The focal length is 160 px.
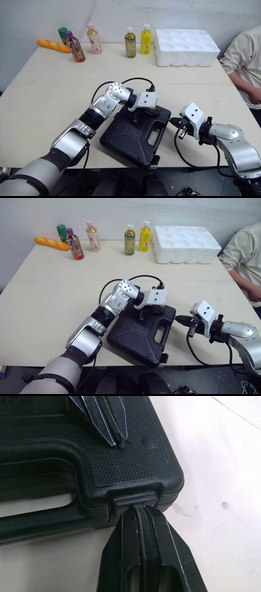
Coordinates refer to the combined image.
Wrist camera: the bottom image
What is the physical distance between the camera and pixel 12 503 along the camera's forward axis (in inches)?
4.68

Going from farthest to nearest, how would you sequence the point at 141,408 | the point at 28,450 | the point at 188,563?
the point at 141,408, the point at 28,450, the point at 188,563

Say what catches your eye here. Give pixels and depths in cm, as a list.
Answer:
- small latch [133,499]: 8.9 cm

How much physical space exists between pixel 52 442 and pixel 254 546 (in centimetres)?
16.1

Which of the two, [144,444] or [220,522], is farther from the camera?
[220,522]

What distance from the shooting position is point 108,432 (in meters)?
0.091

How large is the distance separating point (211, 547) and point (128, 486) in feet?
0.278

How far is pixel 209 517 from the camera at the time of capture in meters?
0.131

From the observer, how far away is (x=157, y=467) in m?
0.093

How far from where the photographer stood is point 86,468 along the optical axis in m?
0.087

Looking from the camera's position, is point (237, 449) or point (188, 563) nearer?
point (188, 563)

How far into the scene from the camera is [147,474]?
0.298ft

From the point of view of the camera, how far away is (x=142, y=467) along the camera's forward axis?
92 millimetres

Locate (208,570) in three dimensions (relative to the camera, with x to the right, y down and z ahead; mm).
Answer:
(56, 54, 114)

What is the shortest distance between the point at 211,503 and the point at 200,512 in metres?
0.015

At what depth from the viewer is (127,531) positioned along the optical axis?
2.63 inches

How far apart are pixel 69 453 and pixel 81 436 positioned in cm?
1.3

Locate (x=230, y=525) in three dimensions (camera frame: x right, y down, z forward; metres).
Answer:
(0.082, 0.025, 0.130)
